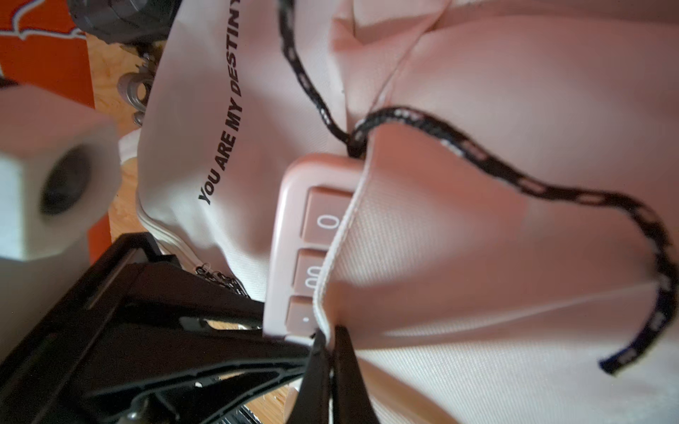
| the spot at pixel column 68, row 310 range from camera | 9.4 centimetres |
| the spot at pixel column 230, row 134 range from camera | 18.0 centimetres |
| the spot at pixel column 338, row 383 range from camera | 6.6 centimetres |
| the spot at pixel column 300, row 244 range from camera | 8.8 centimetres |
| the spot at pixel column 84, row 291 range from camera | 10.1 centimetres |
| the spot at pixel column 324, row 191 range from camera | 8.1 centimetres |
